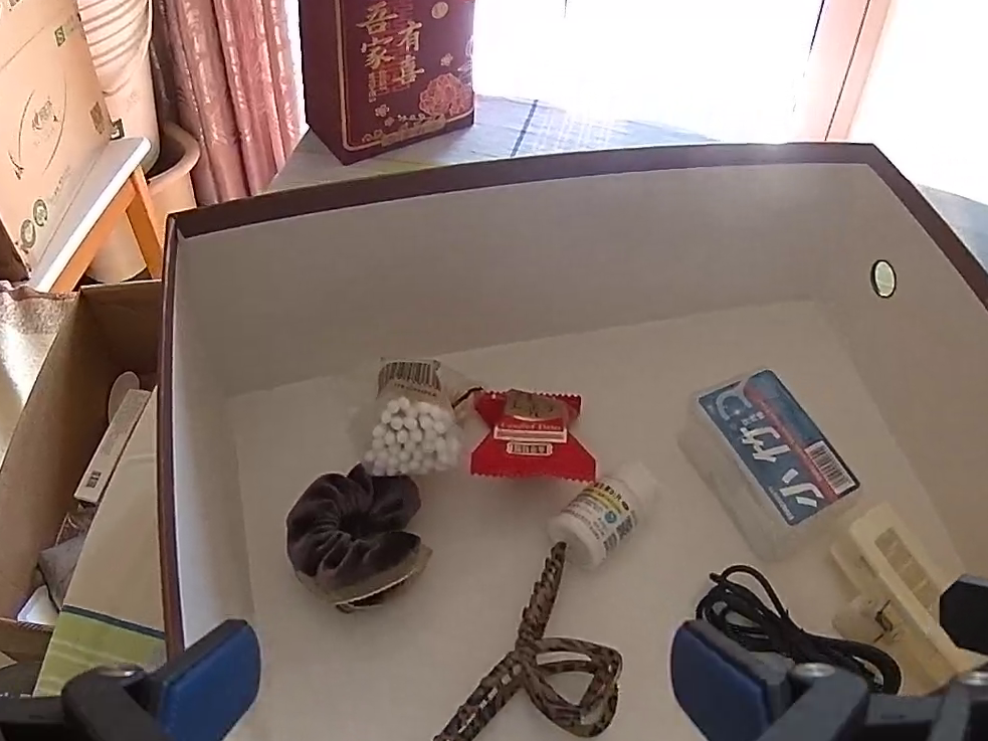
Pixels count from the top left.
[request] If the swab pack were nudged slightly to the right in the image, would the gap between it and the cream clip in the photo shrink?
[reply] Yes.
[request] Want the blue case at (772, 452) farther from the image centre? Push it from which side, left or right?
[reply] Left.
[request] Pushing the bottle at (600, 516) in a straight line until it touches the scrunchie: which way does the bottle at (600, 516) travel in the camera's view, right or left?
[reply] Left.
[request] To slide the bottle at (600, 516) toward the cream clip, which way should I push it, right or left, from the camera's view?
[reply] Right.
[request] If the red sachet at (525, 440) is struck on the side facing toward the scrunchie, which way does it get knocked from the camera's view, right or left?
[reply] Right.
